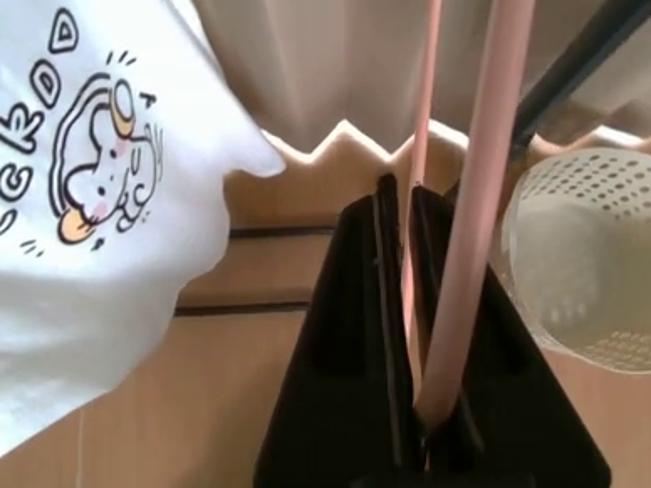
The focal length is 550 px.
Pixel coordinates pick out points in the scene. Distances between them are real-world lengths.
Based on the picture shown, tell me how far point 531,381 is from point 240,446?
1148 mm

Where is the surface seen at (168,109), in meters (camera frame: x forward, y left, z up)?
(0.592, 0.165, 0.144)

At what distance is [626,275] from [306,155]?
71.6cm

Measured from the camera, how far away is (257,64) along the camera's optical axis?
73.3 cm

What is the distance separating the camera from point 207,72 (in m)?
0.561

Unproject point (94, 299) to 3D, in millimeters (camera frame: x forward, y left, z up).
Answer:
(585, 238, -57)

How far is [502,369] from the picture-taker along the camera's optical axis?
0.088m

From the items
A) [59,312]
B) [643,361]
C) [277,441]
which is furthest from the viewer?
[643,361]

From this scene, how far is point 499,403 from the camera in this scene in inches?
3.27

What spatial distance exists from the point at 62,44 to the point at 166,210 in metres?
0.269

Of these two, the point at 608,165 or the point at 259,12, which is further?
the point at 608,165

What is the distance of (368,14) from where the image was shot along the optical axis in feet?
2.317

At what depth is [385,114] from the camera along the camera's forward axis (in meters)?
1.036

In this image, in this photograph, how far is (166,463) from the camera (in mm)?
1144

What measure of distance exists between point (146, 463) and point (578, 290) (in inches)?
38.07

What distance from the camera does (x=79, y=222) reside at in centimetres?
48.6

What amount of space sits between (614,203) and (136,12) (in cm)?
96.7

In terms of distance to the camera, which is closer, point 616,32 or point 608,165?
point 616,32

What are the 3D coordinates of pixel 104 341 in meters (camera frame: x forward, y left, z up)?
(0.599, 0.233, -0.103)

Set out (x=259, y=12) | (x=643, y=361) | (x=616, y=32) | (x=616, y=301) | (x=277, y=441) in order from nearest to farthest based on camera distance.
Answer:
(x=277, y=441) → (x=616, y=32) → (x=259, y=12) → (x=643, y=361) → (x=616, y=301)

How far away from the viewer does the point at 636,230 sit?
1056 millimetres

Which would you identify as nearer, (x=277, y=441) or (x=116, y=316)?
(x=277, y=441)

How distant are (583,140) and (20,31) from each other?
1.065m
